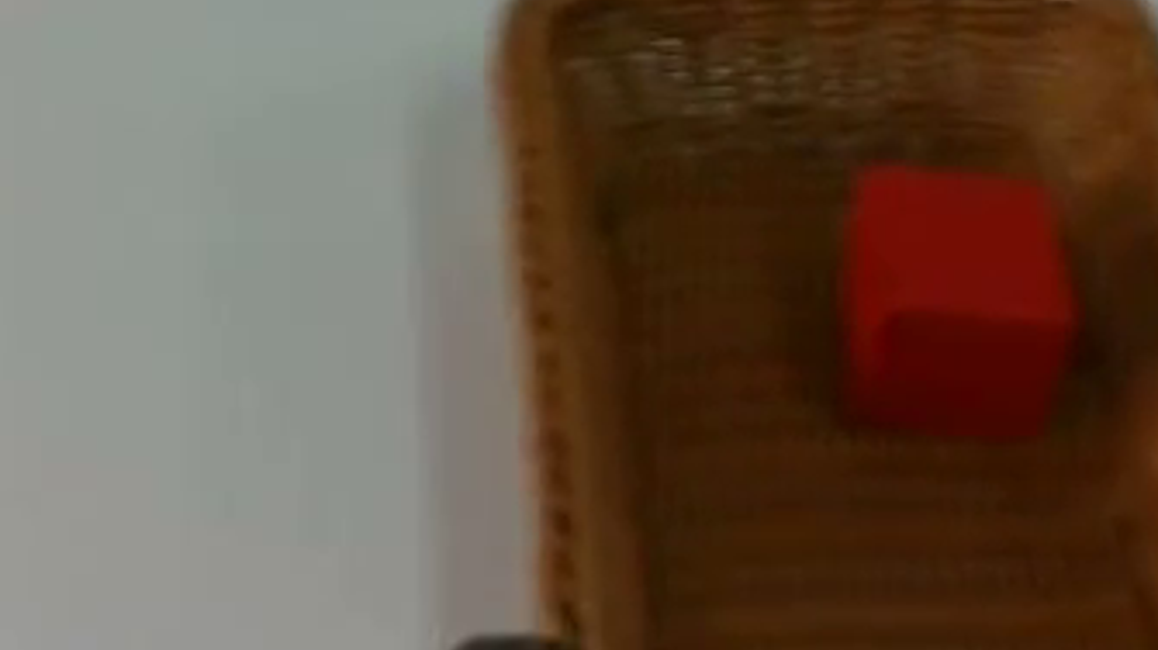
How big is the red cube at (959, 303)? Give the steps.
True size ≈ 6.9 cm
Edges: (959, 174), (959, 433)
Apparent size = 433 - 174 = 259 px
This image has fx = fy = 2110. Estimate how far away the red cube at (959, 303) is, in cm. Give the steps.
Distance = focal length × true size / apparent size = 2110 × 6.9 / 259 = 56.2 cm
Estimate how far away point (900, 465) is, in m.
0.57
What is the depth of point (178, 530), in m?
0.57
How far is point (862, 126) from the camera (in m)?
0.65
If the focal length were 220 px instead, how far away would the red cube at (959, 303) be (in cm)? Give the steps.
Distance = focal length × true size / apparent size = 220 × 6.9 / 259 = 5.9 cm
